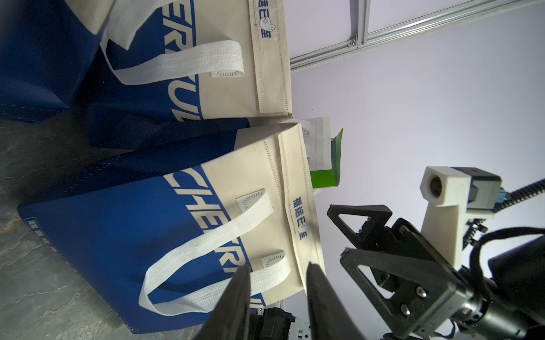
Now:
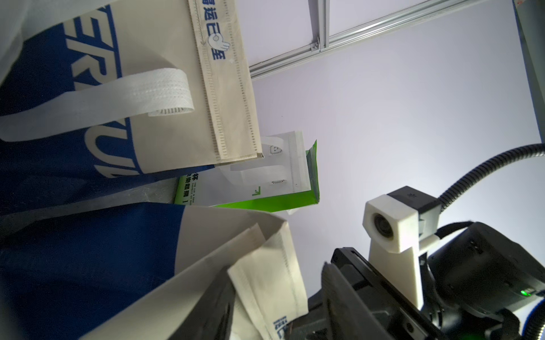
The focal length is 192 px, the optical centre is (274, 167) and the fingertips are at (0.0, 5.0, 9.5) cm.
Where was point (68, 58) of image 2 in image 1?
[163, 32]
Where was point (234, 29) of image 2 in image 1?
[280, 14]
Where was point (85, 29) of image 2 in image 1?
[175, 11]
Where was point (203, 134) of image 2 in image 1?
[249, 93]
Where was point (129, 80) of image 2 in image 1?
[202, 47]
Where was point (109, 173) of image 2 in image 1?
[180, 117]
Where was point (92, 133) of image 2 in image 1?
[173, 85]
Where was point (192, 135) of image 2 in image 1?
[241, 93]
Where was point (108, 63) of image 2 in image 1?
[188, 37]
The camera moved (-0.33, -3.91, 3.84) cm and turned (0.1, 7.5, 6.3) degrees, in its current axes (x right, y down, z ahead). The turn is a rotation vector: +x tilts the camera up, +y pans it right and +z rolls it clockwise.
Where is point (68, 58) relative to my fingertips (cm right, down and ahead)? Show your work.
Match in image 1: (163, 32)
Lens distortion: small
Without the rotation = (163, 32) rotated by (-0.1, -7.5, -6.3) degrees = (110, 35)
Disparity in x = 110 − 68 = 42 px
Pixels from centre = 110 − 274 = -164 px
Depth = (focal length × move right − pixels from centre × move ahead) ÷ disparity = (192 × (-0.33) − (-164) × 3.84) ÷ 42 = (-63.36 − (-629.76)) ÷ 42 = 566.4 ÷ 42 = 13.5 cm
Right of the camera ≈ -14.6 cm
Down from the camera ≈ -7.2 cm
From the fingertips = (right, down, depth) − fingertips = (-14.6, -7.2, 13.5) − (0.0, 5.0, 9.5) = (-14.6, -12.2, 4.0) cm
Would closing now pinch that exact spot? no
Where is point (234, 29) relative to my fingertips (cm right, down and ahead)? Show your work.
Match in image 1: (280, 14)
Lens distortion: small, but non-square pixels can throw off triangulation
Depth by eye ≈ 15.3 cm
Right of the camera ≈ -3.2 cm
Down from the camera ≈ -10.4 cm
From the fingertips = (right, down, depth) − fingertips = (-3.2, -10.4, 15.3) − (0.0, 5.0, 9.5) = (-3.2, -15.4, 5.8) cm
Would closing now pinch that exact spot? no
